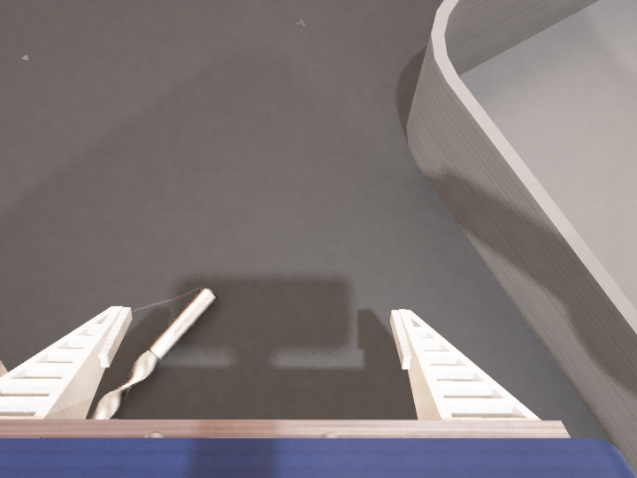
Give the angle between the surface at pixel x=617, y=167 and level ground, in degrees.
Around 0°.
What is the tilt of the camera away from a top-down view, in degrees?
Around 17°.
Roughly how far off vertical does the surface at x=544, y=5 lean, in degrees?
Around 0°.
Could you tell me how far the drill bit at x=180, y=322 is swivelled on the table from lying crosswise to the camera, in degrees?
Around 50°.
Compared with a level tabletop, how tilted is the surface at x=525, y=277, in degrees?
Around 90°.
